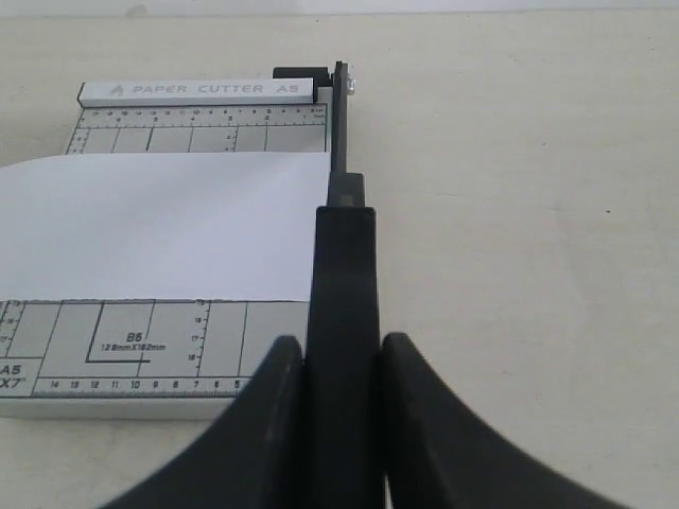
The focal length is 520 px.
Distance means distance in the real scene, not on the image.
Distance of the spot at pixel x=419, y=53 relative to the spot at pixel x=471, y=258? 204 mm.
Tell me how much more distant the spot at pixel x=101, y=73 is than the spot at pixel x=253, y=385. 362 mm.
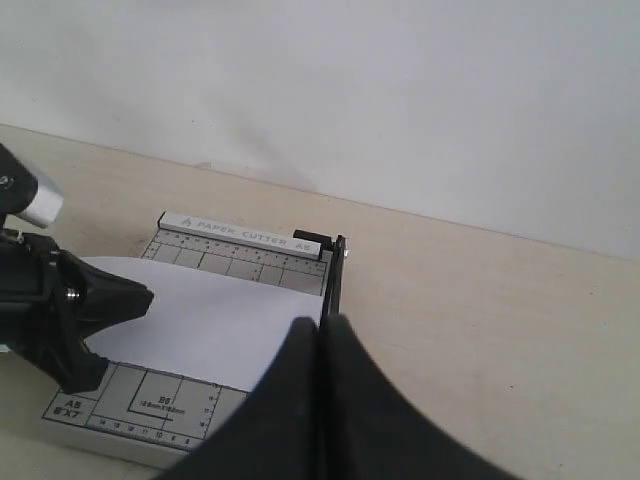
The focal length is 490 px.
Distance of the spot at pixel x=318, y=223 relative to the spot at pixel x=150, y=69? 262 mm.
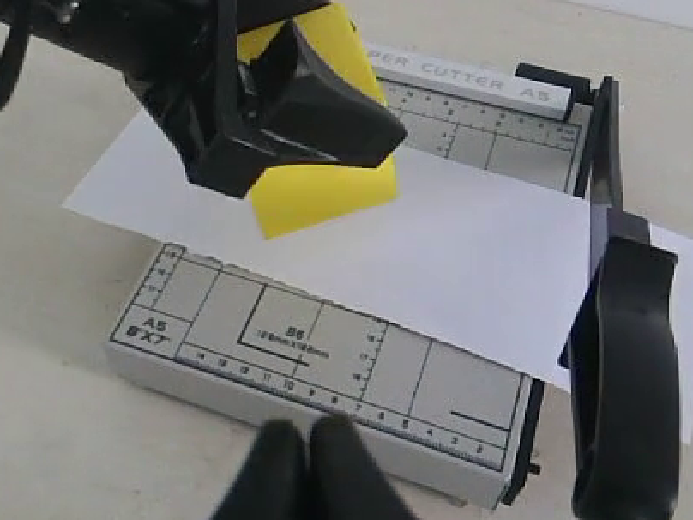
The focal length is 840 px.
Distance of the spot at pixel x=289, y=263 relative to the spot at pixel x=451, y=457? 115 mm.
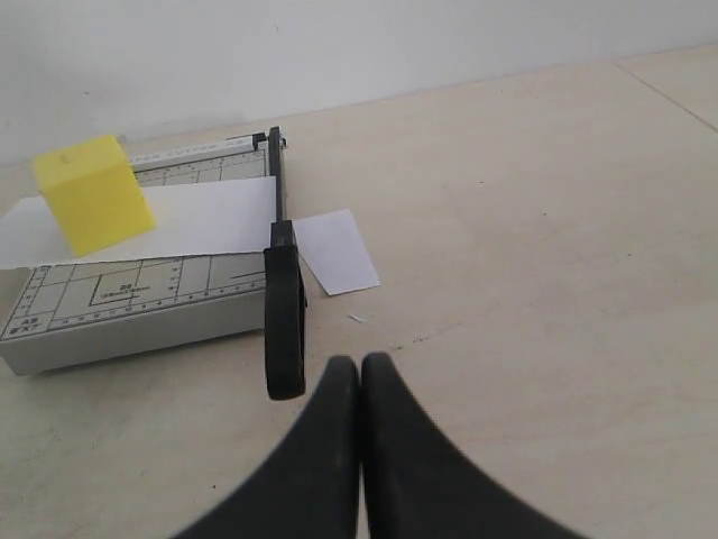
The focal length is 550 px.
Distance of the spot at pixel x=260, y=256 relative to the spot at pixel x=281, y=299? 91 mm.
